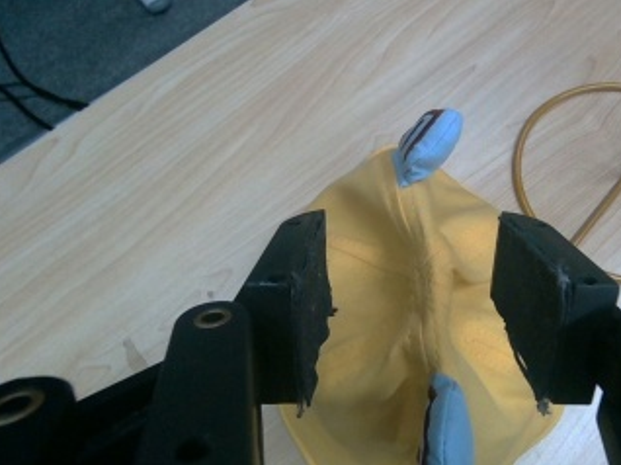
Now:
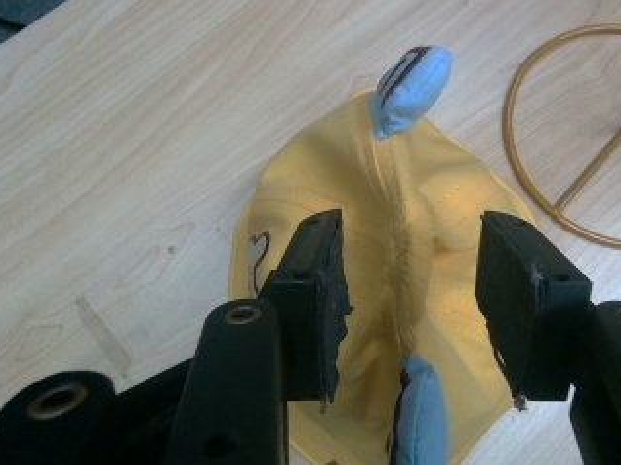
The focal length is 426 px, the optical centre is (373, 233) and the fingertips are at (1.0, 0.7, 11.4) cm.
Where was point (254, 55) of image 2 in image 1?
[287, 120]
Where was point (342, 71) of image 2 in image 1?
[365, 131]
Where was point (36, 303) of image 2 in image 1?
[87, 345]
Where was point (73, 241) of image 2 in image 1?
[123, 287]
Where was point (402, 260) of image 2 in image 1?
[426, 288]
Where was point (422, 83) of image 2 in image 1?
[439, 139]
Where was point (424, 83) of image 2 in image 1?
[440, 139]
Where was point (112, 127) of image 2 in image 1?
[161, 186]
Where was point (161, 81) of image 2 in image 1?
[204, 144]
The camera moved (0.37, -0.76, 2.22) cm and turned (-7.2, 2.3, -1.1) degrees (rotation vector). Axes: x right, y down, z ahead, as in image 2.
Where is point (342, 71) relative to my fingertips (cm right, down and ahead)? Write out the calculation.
In image 1: (365, 131)
Lens distortion: small
Corrected for the turn = (365, 131) rotated by (7.2, -2.3, 1.1) degrees = (350, 72)
Shift in x = 350 - 342 = 8 px, too small to triangulate
Depth ≈ 29.4 cm
Right of the camera = (x - centre x) · depth / focal length = (342 - 373) · 29.4 / 426 = -2.1 cm
Down from the camera = (y - centre y) · depth / focal length = (71 - 233) · 29.4 / 426 = -11.2 cm
From the fingertips = (right, down, depth) - fingertips = (-2.1, -11.2, 29.4) - (1.0, 0.7, 11.4) = (-3.1, -11.9, 18.0) cm
Would the fingertips close on that exact spot? no
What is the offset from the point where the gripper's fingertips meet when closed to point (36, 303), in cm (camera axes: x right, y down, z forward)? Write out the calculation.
In image 1: (87, 345)
Lens distortion: small
Corrected for the turn = (87, 345) rotated by (7.2, -2.3, 1.1) degrees = (67, 286)
Shift in x = 67 - 36 = 31 px
Pixels from centre = 67 - 373 = -306 px
Depth = (focal length · move right - pixels from centre · move ahead) / shift = (426 · 0.37 - (-306) · 2.22) / 31 = (157.62 - (-679.32)) / 31 = 836.94 / 31 = 27.0 cm
Right of the camera ≈ -21.7 cm
Down from the camera ≈ 4.5 cm
From the fingertips = (right, down, depth) - fingertips = (-21.7, 4.5, 27.0) - (1.0, 0.7, 11.4) = (-22.7, 3.8, 15.6) cm
Would the fingertips close on that exact spot? no
